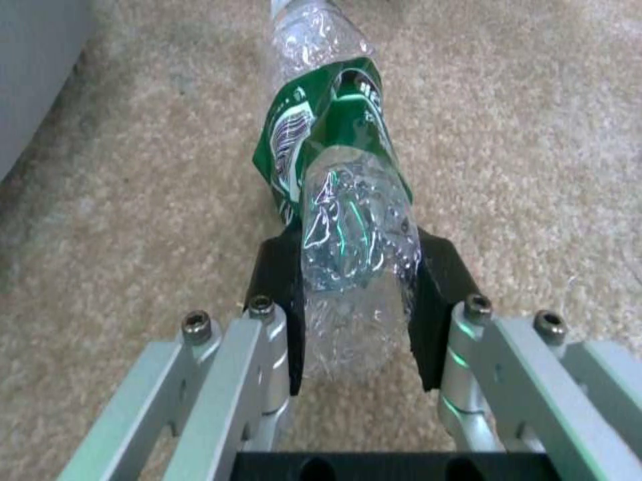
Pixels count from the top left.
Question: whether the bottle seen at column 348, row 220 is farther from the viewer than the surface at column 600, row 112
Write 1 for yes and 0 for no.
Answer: 0

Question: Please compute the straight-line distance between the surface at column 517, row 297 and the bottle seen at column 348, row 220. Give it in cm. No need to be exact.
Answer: Approximately 10 centimetres.

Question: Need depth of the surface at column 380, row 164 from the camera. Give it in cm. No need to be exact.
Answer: The camera is 12 centimetres from the surface at column 380, row 164.

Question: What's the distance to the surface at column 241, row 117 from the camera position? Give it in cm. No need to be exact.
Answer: Depth: 20 centimetres.

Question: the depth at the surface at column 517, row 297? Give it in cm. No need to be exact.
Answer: 15 centimetres from the camera.

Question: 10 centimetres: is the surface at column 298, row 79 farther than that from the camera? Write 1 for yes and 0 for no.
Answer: 1

